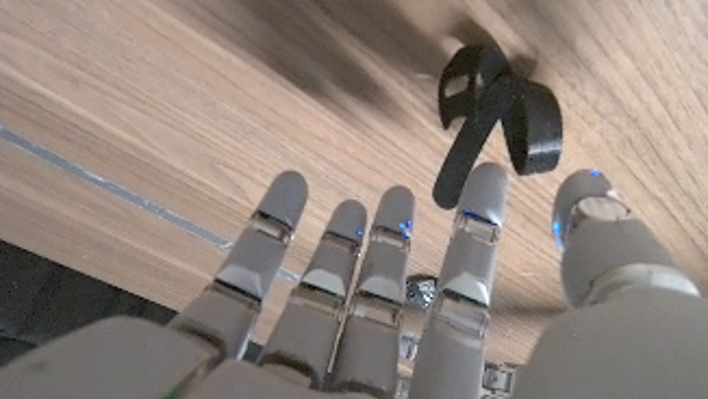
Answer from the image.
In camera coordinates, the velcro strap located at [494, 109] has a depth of 0.168 metres.
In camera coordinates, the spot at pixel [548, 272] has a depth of 0.282 metres.
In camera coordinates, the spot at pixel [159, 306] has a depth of 0.618 metres.
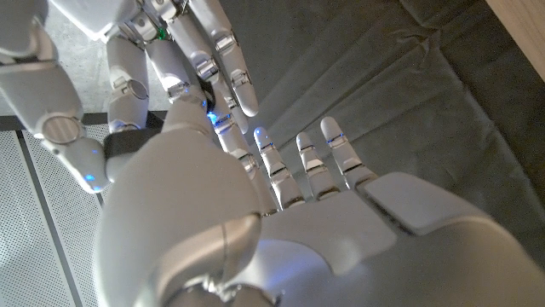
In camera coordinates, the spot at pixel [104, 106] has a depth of 1.208 metres.
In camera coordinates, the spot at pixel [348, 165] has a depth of 0.136 metres.
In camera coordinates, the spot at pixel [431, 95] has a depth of 0.407 metres.
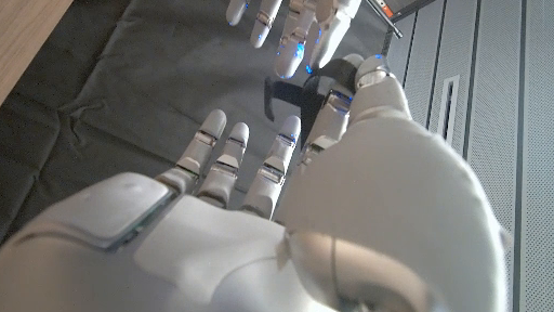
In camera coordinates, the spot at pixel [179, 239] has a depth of 0.059 metres.
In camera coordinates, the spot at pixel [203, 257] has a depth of 0.057 metres.
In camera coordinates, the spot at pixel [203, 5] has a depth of 0.578 metres.
